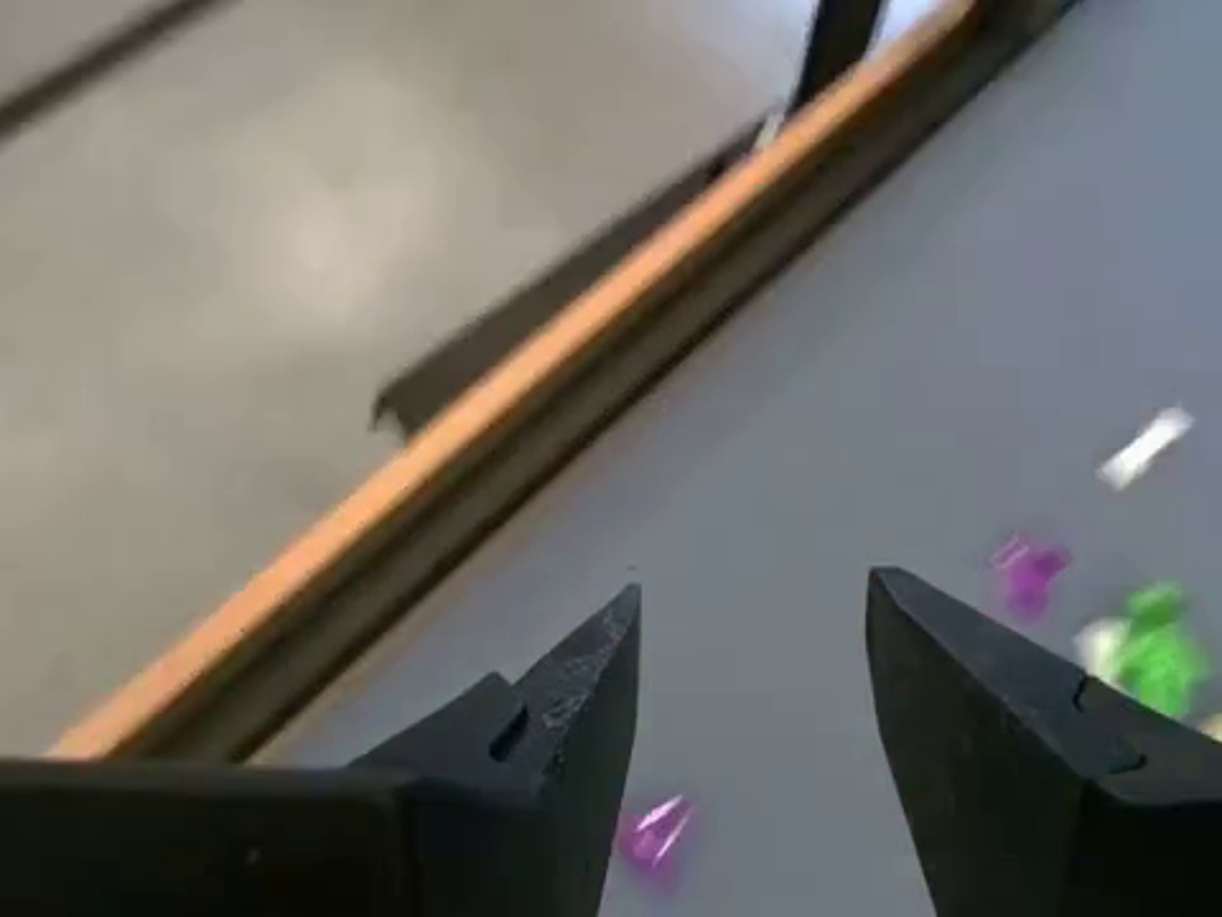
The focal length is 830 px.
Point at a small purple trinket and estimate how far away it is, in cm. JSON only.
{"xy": [647, 836], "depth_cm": 20.3}
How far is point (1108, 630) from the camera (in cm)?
22.3
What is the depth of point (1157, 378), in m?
0.252
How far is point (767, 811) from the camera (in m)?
0.207
